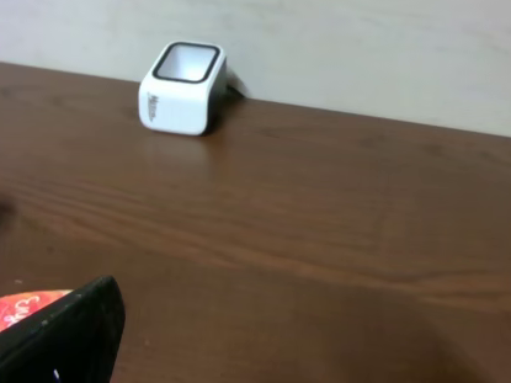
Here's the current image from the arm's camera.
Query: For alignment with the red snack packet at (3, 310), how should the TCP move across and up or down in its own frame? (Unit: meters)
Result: 0.188 meters left, 0.110 meters down.
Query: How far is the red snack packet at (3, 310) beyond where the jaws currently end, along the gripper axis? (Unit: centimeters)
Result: 10.5 centimeters.
